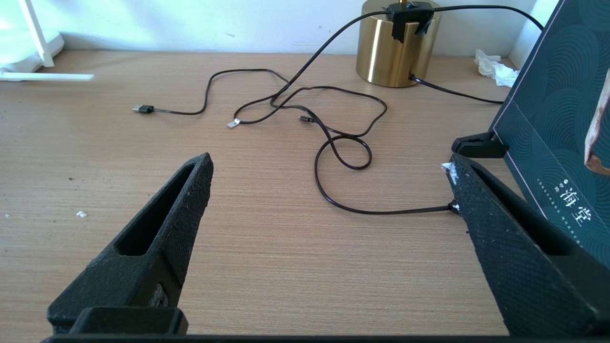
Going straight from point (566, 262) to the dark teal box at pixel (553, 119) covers 329 mm.
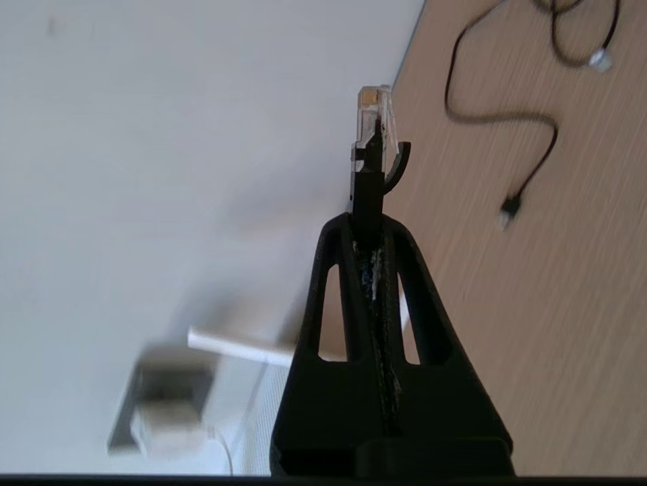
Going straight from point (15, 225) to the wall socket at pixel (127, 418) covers 216 mm.
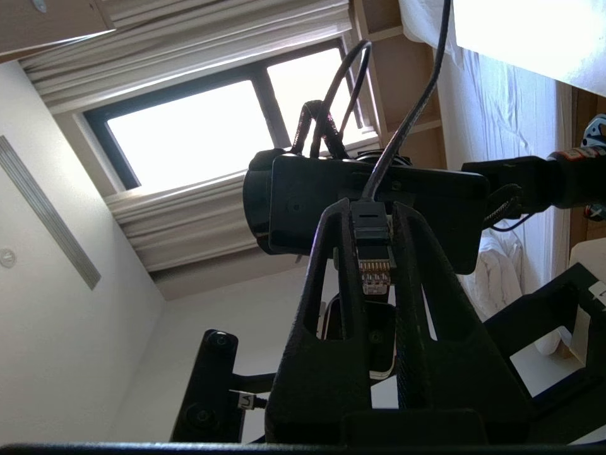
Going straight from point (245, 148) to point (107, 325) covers 1624 mm.
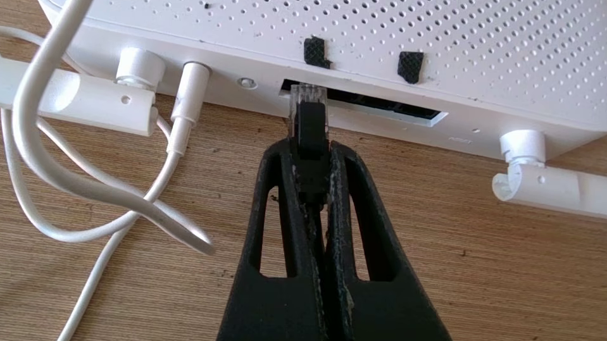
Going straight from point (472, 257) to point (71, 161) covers 152 mm.
